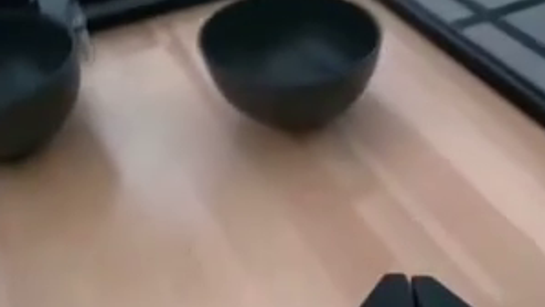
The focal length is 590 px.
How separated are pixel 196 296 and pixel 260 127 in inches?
7.11

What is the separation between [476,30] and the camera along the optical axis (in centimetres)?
237.9

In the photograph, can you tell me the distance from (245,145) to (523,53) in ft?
6.63

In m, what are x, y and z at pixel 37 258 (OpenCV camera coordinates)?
(-0.162, 0.075, 0.436)

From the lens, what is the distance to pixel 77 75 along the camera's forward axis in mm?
516

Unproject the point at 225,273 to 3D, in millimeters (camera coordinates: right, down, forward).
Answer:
(-31, 83, 410)

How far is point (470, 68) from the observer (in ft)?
1.86

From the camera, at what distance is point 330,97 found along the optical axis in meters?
0.46

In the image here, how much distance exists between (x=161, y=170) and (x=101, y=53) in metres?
0.20

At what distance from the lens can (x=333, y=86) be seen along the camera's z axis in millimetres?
456

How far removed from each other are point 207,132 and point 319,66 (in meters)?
0.12

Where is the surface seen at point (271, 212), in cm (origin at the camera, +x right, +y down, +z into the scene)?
(0.1, 4.5, 44.8)

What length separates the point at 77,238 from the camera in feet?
1.47

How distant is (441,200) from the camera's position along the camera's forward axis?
441mm

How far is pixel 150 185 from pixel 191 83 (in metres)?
0.14

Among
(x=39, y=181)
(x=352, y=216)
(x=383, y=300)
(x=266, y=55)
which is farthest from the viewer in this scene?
(x=266, y=55)

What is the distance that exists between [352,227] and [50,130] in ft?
0.84

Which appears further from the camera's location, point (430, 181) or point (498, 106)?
point (498, 106)

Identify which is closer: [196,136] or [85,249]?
[85,249]

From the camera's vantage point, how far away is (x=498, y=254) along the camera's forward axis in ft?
1.30

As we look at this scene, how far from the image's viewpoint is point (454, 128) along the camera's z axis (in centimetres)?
50.3

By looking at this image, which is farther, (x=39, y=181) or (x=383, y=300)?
(x=39, y=181)

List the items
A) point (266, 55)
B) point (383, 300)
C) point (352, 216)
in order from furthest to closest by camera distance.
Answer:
point (266, 55)
point (352, 216)
point (383, 300)
